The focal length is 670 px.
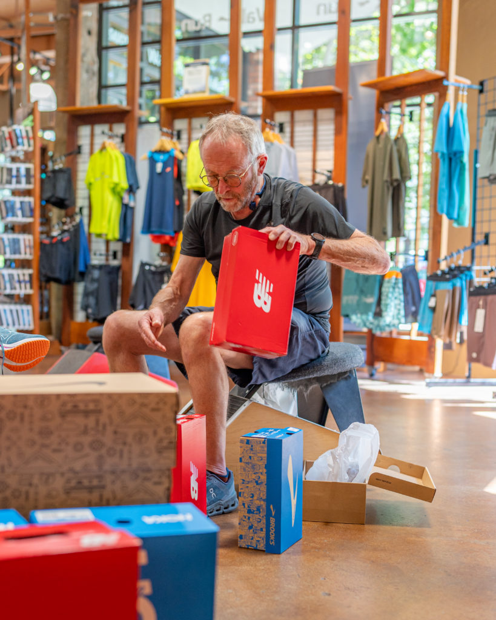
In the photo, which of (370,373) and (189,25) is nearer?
(370,373)

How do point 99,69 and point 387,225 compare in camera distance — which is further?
point 99,69

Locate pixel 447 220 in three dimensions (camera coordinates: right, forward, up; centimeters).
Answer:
(171, 574, 76)

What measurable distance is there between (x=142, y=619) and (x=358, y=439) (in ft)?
3.79

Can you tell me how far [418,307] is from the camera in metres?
5.67

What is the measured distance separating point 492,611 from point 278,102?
5.48 meters

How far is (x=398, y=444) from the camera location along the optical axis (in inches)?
116

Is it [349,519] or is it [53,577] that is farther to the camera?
[349,519]

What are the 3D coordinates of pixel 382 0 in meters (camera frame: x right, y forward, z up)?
(1.15, 5.76, 2.65)

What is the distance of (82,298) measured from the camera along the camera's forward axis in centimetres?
682

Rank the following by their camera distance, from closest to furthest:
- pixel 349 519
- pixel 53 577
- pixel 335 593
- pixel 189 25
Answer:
pixel 53 577 → pixel 335 593 → pixel 349 519 → pixel 189 25

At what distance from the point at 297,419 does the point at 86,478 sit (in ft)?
4.21

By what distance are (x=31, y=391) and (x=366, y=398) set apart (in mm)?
3602

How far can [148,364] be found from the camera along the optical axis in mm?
3379

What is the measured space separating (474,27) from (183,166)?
3.15 m

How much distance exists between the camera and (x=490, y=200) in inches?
245

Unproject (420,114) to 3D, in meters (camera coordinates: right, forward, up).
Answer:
(1.46, 5.70, 1.66)

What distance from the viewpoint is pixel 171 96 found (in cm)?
654

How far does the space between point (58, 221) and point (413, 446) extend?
543cm

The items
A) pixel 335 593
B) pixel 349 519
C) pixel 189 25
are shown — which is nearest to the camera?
pixel 335 593

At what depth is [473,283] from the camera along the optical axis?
5.22 meters

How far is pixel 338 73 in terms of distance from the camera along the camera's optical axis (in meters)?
5.85

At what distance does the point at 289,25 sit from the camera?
21.4 ft
